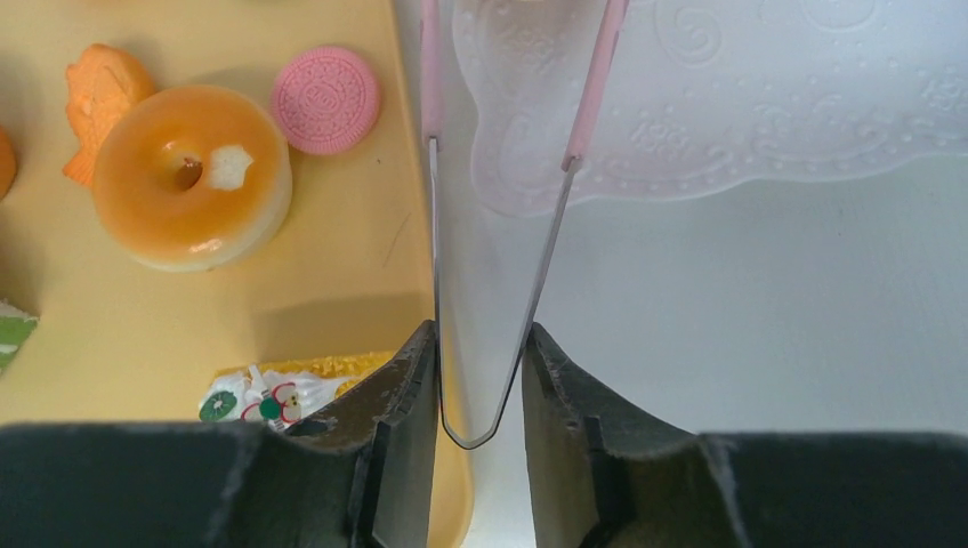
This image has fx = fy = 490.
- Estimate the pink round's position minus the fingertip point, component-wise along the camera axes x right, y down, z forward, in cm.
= (-6.1, -8.9, 4.3)
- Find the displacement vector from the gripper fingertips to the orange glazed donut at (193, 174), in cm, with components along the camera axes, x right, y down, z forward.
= (-10.1, -5.2, 2.1)
